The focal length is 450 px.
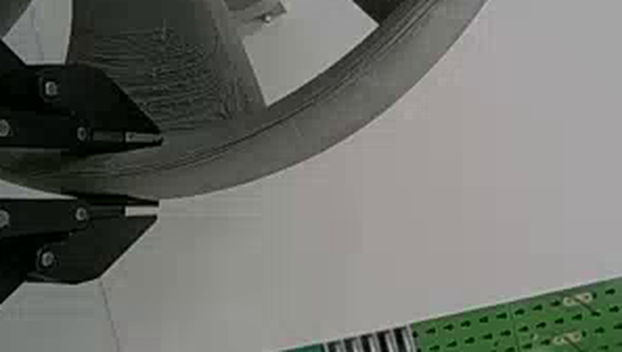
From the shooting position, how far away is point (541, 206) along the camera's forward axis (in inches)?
14.09

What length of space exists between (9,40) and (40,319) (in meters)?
0.249

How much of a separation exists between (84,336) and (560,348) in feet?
4.076

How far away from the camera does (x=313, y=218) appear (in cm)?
38.3

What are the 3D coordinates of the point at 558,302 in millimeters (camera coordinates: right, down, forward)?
(685, 352, 1206)

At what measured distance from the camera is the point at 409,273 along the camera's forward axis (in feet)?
1.231

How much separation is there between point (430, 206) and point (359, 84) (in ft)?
0.896

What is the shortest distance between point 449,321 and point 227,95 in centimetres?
124.3

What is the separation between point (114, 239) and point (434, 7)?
0.107m

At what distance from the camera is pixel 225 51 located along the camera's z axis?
155mm

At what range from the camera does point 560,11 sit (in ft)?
1.145

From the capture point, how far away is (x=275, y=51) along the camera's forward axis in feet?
1.247

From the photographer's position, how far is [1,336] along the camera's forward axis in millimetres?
424

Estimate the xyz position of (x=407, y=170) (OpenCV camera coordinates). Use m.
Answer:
(0.080, -0.004, 0.371)

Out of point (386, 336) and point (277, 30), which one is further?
point (386, 336)

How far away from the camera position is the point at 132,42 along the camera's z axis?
0.521ft

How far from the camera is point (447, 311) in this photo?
37.3 centimetres

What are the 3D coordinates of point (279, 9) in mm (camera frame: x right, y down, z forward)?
(-25, -137, 372)

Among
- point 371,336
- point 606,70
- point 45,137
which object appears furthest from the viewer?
point 371,336

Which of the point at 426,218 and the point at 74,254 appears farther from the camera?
the point at 426,218

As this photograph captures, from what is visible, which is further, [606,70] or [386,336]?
[386,336]

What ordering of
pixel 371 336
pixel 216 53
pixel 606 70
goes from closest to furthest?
pixel 216 53 < pixel 606 70 < pixel 371 336

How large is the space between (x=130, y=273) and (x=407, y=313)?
0.242 metres
